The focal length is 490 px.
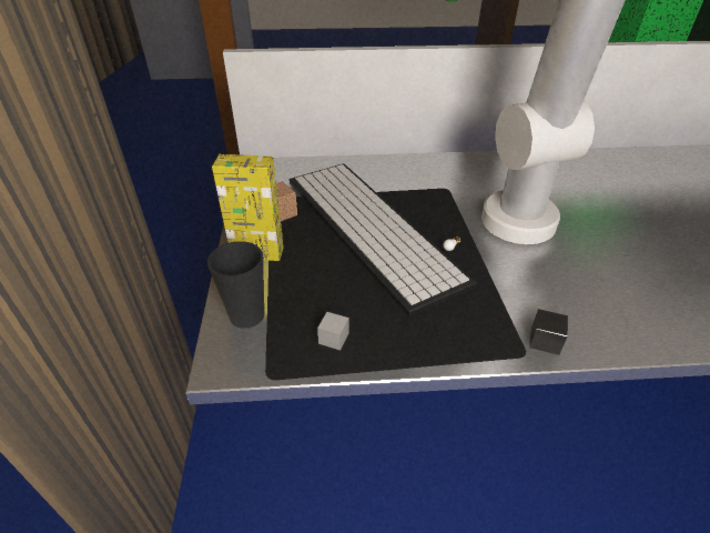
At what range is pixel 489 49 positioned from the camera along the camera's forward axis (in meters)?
1.061

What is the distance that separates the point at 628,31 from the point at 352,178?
1147 mm

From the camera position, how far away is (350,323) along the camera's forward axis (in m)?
0.725

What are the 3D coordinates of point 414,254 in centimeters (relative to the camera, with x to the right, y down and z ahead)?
(10.0, -2.0, 82.3)

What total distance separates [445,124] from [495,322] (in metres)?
0.610

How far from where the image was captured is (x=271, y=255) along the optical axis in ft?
2.704

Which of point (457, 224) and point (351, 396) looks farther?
point (351, 396)

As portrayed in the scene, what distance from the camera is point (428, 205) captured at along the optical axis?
95.8cm

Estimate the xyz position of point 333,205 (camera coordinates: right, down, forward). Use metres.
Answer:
(-0.041, -0.114, 0.926)

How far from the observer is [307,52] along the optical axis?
3.409 ft

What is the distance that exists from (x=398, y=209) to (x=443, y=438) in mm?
861

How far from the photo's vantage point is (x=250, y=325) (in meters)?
0.716

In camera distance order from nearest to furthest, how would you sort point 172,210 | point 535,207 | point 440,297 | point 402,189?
point 440,297
point 535,207
point 402,189
point 172,210

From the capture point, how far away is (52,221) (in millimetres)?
795

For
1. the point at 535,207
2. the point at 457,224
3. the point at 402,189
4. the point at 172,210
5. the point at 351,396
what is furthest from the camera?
the point at 172,210

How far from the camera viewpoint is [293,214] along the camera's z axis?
92.5 cm

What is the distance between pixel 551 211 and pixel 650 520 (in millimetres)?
999

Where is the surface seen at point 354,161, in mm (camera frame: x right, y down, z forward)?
(-1, -233, 1090)

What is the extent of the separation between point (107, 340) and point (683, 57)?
1383 millimetres

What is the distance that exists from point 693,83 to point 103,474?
1529 mm

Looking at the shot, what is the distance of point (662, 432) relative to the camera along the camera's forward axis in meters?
1.517

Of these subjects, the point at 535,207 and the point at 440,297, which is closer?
the point at 440,297

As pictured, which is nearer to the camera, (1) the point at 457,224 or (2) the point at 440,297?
(2) the point at 440,297
